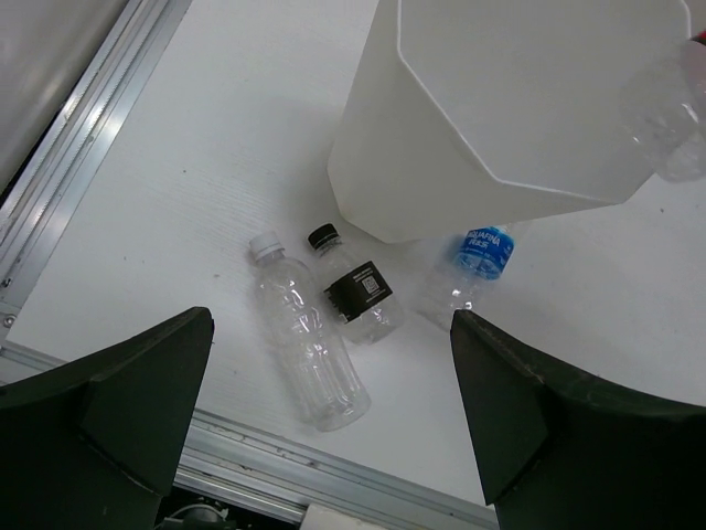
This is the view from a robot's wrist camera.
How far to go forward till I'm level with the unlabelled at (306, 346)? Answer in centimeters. 13.3 centimeters
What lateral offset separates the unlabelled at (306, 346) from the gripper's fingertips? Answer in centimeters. 3.4 centimeters to the left
